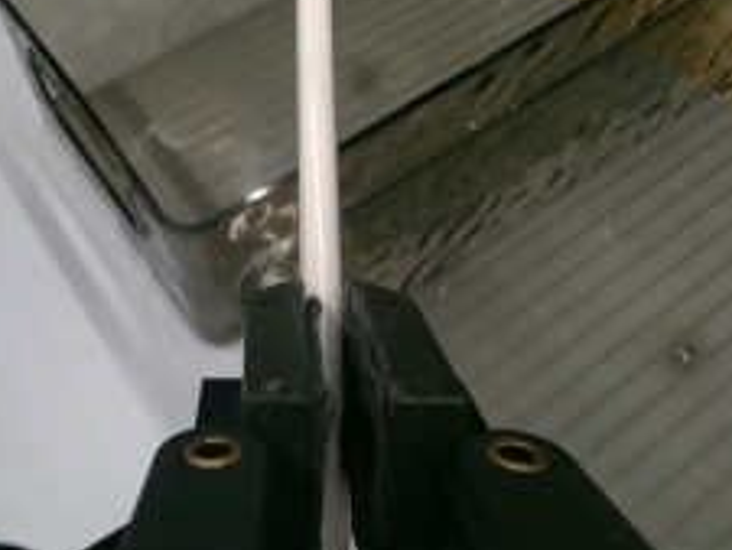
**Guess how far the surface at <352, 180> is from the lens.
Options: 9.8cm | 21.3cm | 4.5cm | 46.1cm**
21.3cm

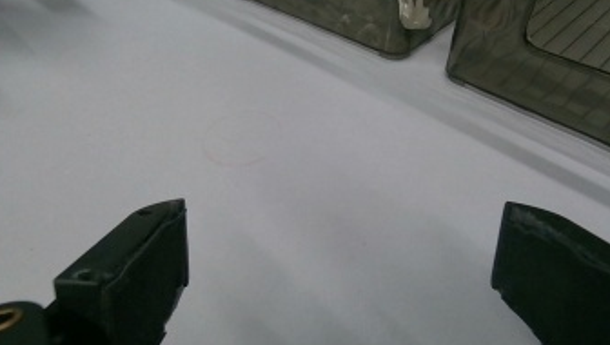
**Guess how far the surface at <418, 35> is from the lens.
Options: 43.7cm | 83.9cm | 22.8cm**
22.8cm

